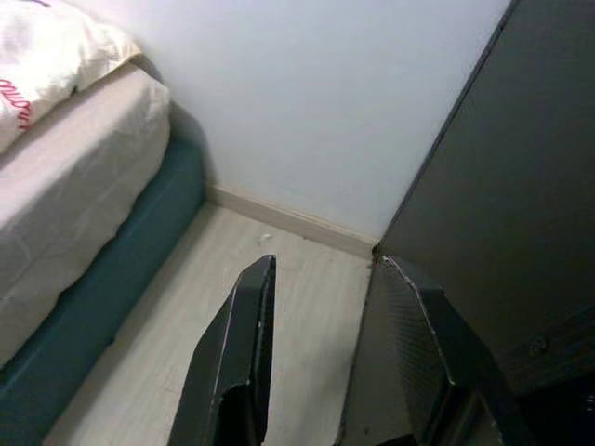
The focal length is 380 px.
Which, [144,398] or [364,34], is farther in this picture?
[144,398]

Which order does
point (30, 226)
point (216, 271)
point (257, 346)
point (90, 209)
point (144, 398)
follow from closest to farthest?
1. point (257, 346)
2. point (30, 226)
3. point (90, 209)
4. point (144, 398)
5. point (216, 271)

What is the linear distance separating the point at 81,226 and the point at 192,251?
0.351m

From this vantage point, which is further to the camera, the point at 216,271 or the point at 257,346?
the point at 216,271

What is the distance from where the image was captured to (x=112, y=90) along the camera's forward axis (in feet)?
2.215

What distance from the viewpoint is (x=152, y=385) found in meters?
0.766

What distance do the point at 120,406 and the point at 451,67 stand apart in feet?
2.730

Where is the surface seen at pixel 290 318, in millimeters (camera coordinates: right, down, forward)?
(-19, 222, 885)

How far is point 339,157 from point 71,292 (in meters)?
0.544

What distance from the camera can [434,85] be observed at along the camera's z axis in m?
0.587

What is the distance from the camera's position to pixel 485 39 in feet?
1.681

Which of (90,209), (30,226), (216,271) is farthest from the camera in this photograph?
(216,271)

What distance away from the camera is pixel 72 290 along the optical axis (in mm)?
647

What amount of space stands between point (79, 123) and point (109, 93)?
0.087 m

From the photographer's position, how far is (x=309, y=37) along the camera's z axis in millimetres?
600

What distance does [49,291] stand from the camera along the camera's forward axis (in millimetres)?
590

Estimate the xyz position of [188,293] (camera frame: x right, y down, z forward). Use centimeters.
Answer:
(-25.7, 16.5, 88.8)

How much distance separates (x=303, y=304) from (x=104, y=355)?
17.22 inches

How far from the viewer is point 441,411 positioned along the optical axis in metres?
0.069

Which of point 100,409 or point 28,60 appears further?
point 100,409

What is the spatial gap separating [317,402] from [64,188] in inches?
24.25

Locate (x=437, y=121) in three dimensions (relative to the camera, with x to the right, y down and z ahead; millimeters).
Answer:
(230, -168, 633)

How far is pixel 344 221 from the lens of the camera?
921mm
